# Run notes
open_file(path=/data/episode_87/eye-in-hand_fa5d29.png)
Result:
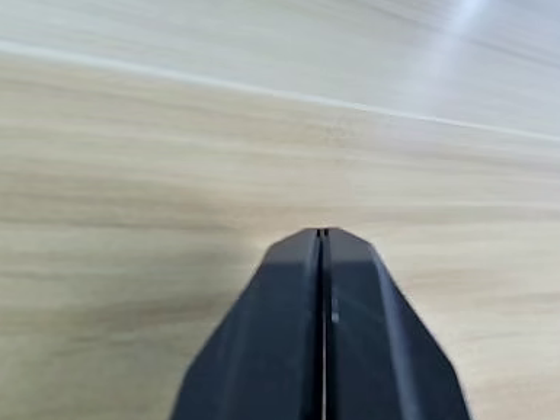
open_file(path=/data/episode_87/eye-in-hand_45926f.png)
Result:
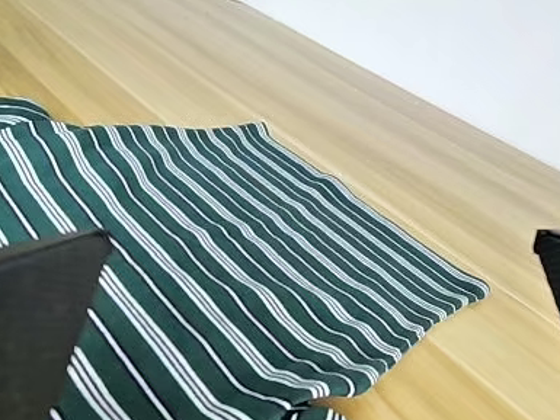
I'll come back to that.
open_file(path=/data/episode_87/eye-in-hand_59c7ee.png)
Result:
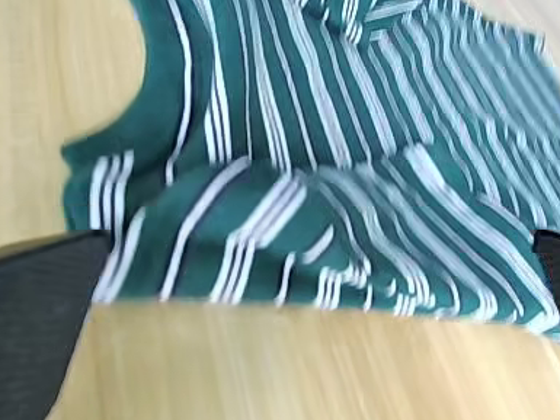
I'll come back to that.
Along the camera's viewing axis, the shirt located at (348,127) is 242 mm out.
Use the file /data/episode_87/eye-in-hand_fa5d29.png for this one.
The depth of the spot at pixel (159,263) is 104 mm.
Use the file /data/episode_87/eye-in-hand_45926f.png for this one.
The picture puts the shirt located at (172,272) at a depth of 248 mm.
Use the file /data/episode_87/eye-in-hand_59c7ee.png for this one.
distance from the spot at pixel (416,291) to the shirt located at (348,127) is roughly 96 mm
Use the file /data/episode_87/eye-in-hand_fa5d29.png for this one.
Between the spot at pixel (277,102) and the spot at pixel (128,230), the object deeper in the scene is the spot at pixel (277,102).
